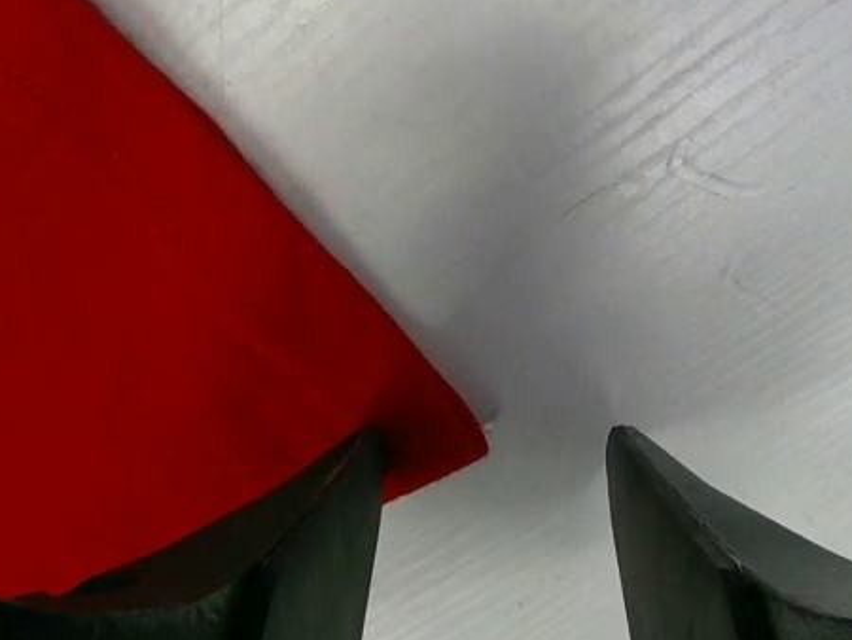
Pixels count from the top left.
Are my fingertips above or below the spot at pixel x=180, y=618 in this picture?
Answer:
above
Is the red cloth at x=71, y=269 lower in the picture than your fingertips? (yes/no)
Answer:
no
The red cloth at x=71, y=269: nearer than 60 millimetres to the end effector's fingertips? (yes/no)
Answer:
no
